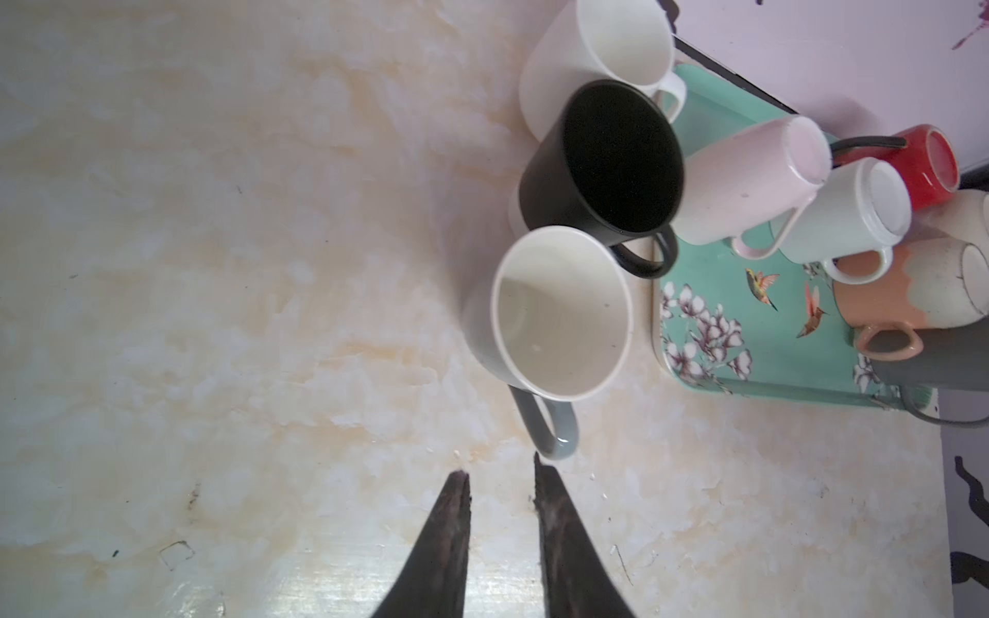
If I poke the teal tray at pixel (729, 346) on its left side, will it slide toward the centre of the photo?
No.

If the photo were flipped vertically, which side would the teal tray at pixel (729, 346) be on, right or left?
Right.

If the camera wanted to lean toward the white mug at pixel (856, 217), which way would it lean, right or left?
Right.

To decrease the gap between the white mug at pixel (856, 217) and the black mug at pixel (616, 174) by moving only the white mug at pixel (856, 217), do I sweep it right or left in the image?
Left.

